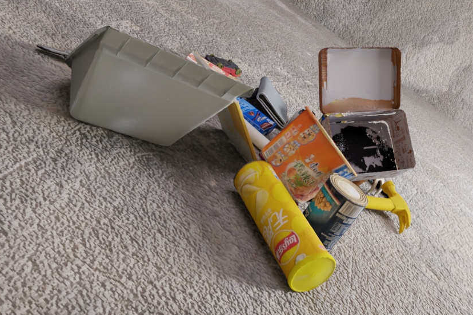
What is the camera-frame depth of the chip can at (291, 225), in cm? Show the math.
Edges: (250, 162), (318, 286)
Actual span across the view ≈ 21.1 cm
Apparent span = sqrt((318 - 250)^2 + (286 - 162)^2) = 141 px
Focal length ≈ 520 px
Distance from the camera = focal length * actual span / apparent span = 520 * 21.1 / 141 = 77.8 cm
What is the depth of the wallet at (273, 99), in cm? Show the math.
Edges: (259, 83), (286, 124)
Actual span across the view ≈ 11.7 cm
Apparent span = sqrt((286 - 259)^2 + (124 - 83)^2) = 49 px
Distance from the camera = focal length * actual span / apparent span = 520 * 11.7 / 49 = 124.2 cm
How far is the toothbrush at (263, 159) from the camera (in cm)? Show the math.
Edges: (258, 152), (299, 205)
Actual span across the view ≈ 12.3 cm
Apparent span = sqrt((299 - 258)^2 + (205 - 152)^2) = 67 px
Distance from the camera = focal length * actual span / apparent span = 520 * 12.3 / 67 = 95.5 cm
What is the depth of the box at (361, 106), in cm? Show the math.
Edges: (355, 48), (373, 179)
Actual span across the view ≈ 26.8 cm
Apparent span = sqrt((373 - 355)^2 + (179 - 48)^2) = 132 px
Distance from the camera = focal length * actual span / apparent span = 520 * 26.8 / 132 = 105.6 cm
